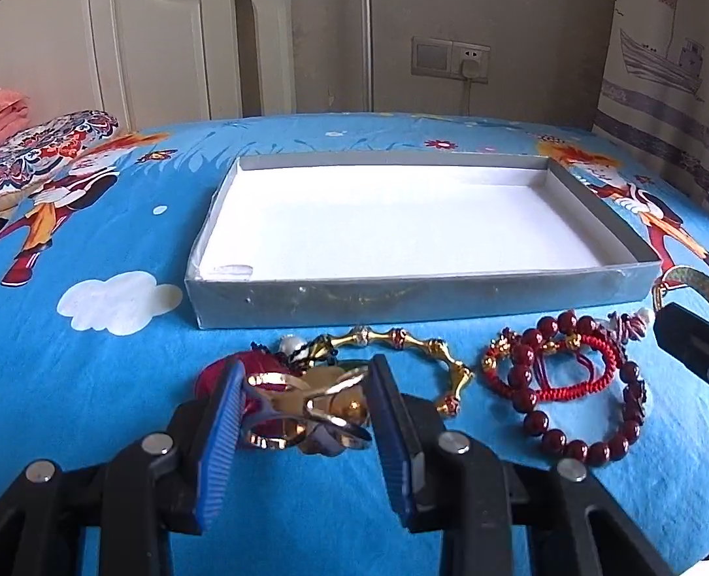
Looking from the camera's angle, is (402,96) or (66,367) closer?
(66,367)

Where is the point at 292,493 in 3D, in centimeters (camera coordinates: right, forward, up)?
(-2.1, 13.7, -7.8)

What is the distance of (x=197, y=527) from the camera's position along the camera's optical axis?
6.0 cm

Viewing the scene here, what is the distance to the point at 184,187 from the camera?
0.339m

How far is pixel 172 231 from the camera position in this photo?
0.279 metres

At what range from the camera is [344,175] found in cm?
32.5

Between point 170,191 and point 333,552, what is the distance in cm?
32.3

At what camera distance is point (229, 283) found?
0.601 ft

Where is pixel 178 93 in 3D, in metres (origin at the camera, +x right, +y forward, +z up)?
(-0.407, 0.806, 0.458)

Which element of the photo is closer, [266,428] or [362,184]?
[266,428]

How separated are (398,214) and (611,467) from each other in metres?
0.223

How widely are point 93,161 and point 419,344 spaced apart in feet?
1.405

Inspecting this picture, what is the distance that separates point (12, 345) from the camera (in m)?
0.178

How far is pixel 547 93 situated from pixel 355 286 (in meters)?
0.861

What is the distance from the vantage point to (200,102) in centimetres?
81.9

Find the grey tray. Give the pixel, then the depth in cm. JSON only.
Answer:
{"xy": [413, 290], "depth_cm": 19.6}

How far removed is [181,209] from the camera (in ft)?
1.009

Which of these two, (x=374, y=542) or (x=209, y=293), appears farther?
(x=209, y=293)

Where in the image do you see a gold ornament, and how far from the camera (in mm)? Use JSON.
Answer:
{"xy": [308, 414], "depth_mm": 115}
